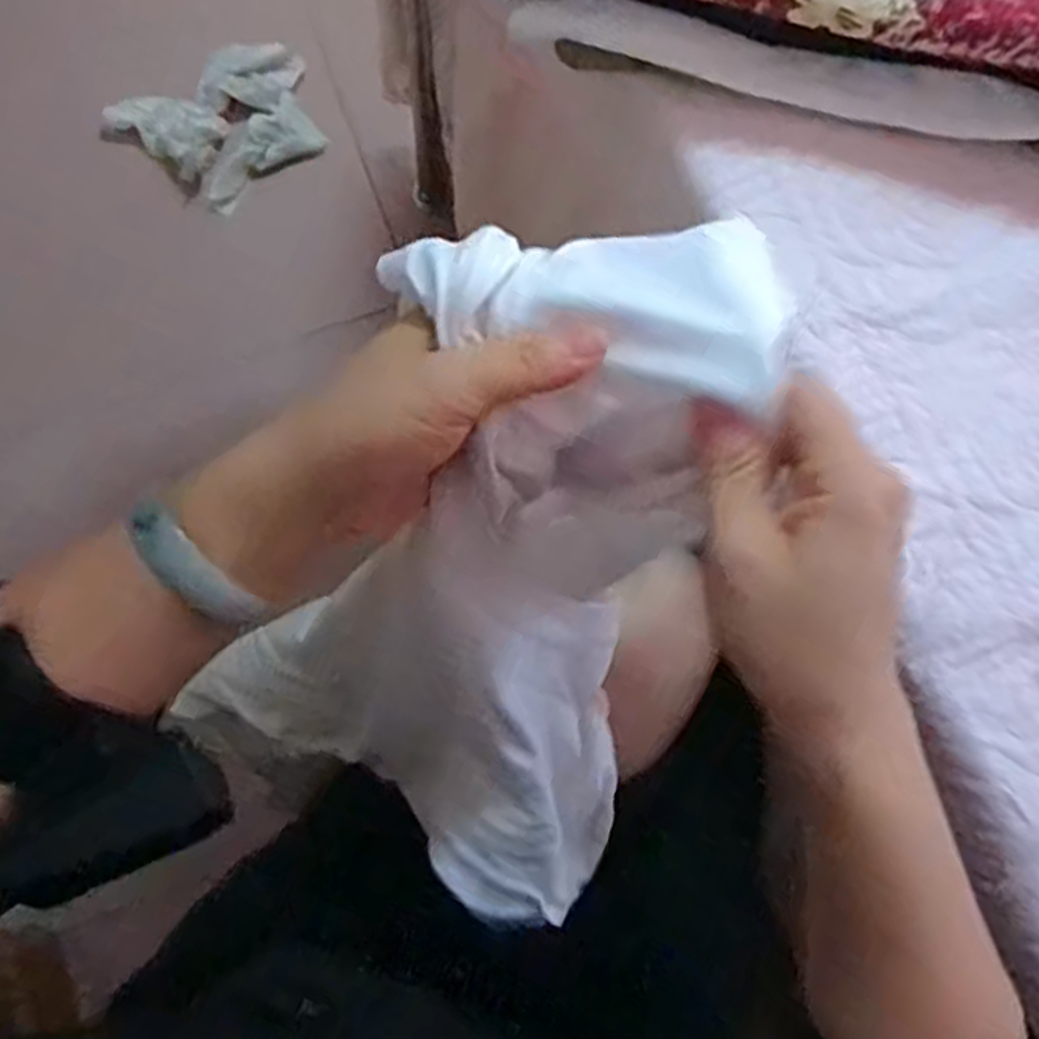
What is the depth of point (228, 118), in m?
1.046
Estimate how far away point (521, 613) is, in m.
0.349
